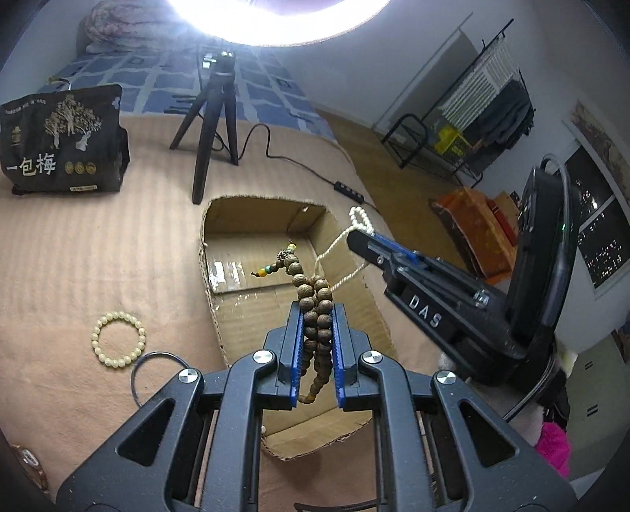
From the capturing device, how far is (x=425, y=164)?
6.832 ft

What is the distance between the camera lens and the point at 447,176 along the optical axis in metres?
2.42

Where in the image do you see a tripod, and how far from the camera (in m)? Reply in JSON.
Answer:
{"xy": [211, 122], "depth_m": 0.253}

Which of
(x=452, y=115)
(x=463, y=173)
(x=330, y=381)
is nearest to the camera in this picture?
(x=330, y=381)

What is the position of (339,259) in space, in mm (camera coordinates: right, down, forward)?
(30, 14, 313)

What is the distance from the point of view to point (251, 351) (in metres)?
0.23

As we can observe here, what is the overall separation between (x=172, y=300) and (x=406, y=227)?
122.1 centimetres

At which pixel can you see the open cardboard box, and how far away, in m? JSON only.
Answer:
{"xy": [252, 221], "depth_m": 0.293}

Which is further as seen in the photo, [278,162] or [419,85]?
[419,85]

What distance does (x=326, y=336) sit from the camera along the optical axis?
0.344ft

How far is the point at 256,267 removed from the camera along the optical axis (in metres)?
0.29

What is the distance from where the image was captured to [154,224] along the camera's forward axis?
0.25m

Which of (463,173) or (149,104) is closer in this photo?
(149,104)

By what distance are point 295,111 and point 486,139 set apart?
1896 millimetres

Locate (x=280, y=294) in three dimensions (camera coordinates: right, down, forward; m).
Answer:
(-0.043, 0.054, 0.284)

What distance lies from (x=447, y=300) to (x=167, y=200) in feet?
1.08

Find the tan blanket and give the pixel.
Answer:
(99,252)

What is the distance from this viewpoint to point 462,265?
1385mm

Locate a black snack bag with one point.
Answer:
(63, 142)

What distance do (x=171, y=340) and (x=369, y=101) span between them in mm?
2054

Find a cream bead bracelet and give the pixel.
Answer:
(118,340)

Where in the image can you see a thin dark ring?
(158,374)

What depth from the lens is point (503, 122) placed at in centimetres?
141.1
